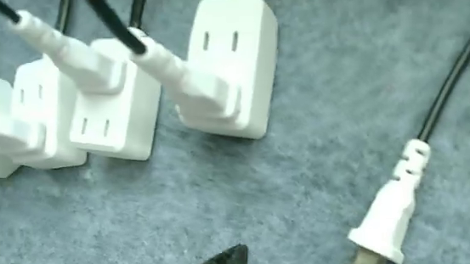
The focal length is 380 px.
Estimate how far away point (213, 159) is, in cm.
16.0
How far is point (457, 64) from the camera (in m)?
0.124
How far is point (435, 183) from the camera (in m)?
0.127
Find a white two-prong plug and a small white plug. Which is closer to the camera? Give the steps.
White two-prong plug: pixel (220, 89), depth ≈ 12.5 cm
Small white plug: pixel (95, 74), depth ≈ 14.5 cm
Comparison: 12.5 < 14.5
Closer to the camera: white two-prong plug
